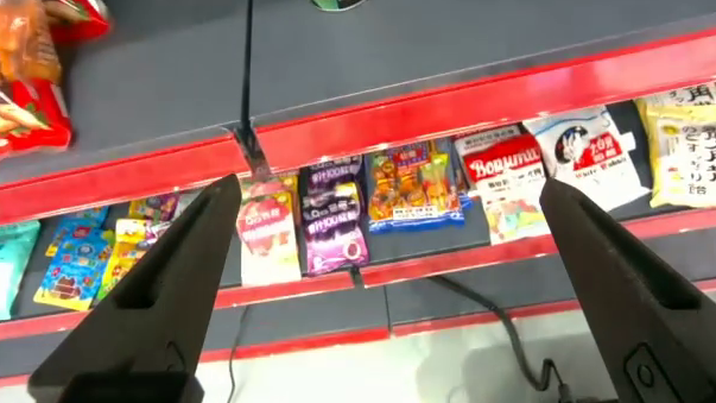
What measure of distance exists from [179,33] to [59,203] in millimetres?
192

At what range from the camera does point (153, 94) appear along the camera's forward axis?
0.345 meters

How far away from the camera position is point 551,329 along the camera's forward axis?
0.993 m

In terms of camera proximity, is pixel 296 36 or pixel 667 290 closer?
pixel 667 290

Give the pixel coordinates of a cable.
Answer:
(512, 333)

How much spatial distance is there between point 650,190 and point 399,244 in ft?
1.340

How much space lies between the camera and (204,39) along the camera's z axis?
0.365m

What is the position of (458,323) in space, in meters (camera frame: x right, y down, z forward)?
(0.261, 0.318, 0.995)

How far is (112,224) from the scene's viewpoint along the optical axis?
80.4cm

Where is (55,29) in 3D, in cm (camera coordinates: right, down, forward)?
(-31.6, -18.0, 41.1)

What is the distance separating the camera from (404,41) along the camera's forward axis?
30.7cm

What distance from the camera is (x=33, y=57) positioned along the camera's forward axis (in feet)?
1.169

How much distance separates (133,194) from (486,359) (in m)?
0.937

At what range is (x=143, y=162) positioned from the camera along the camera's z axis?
1.061 ft

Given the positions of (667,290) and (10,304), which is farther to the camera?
(10,304)

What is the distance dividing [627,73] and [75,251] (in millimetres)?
911

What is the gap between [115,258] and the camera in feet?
2.441
